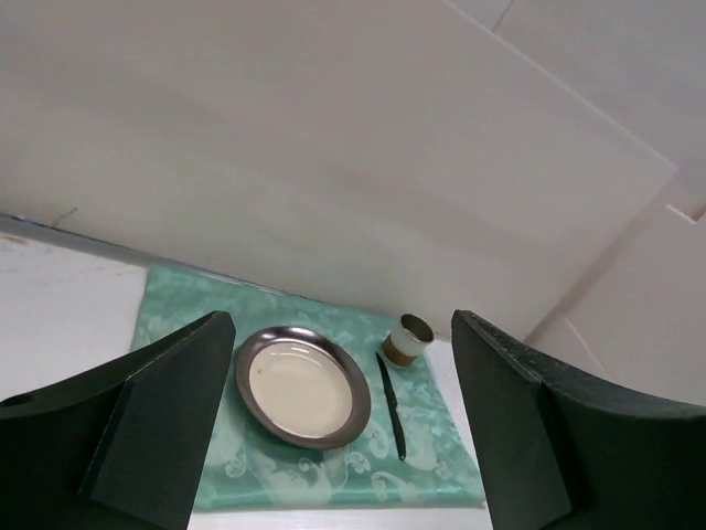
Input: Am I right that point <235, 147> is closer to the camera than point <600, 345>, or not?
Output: Yep
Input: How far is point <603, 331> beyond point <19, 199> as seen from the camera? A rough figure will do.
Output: 0.31 metres
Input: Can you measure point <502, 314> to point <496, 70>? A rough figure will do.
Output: 0.57 metres
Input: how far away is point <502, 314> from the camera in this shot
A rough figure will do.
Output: 1.04 metres
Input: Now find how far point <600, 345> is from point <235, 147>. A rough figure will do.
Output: 0.86 metres
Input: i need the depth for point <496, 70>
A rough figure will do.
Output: 0.67 metres
